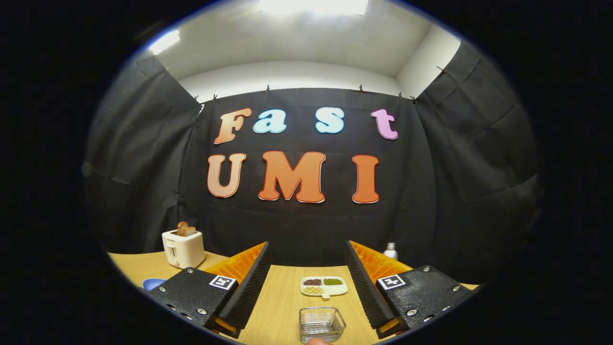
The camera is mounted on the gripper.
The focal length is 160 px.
**In this picture, how far from the camera is the small bottle @ <391, 250>? Answer in a sentence.**
The small bottle @ <391, 250> sits about 39.5 centimetres away.

**Nearer to camera: the spot at pixel <277, 86>, or the white divided dish @ <324, 285>? Answer in a sentence.**
The closer one is the white divided dish @ <324, 285>.

**i need the depth for the spot at pixel <302, 191>
Answer in a sentence.**
I'd say 78.5 centimetres.

**Roughly how far is the spot at pixel <277, 86> from the small bottle @ <391, 250> in the actual scene? Tell me briefly.**
Best guess: 155.8 centimetres.

**Is the distance from the camera to the spot at pixel <190, 237> greater than the distance to the spot at pixel <208, 239>?**
no

**distance from the white divided dish @ <324, 285> to the spot at pixel <187, 246>? Tell me briefly.**
approx 52.4 centimetres

**Need the farther of the spot at pixel <222, 250> and the spot at pixel <187, 246> from the camera. Answer in a sentence.**
It would be the spot at pixel <222, 250>.

**Is the spot at pixel <396, 168> more distant from the camera than 30 centimetres?**
yes

